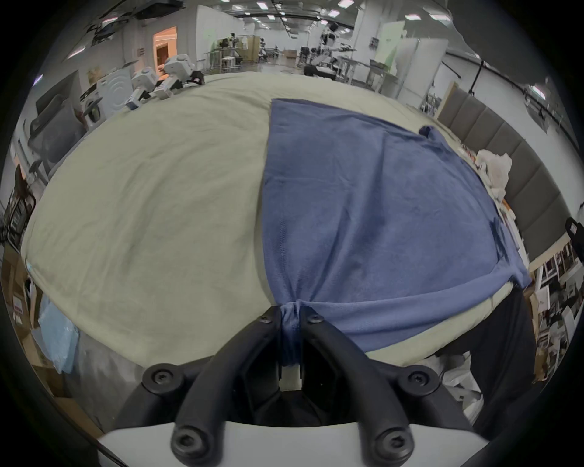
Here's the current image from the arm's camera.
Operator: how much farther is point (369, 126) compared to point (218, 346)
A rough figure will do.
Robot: approximately 8 inches
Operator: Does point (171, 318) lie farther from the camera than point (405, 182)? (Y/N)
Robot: N
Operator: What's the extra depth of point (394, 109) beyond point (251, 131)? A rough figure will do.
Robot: approximately 12 inches
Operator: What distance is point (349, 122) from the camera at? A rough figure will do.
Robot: approximately 12 inches
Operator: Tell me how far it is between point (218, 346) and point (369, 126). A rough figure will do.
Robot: approximately 17 inches
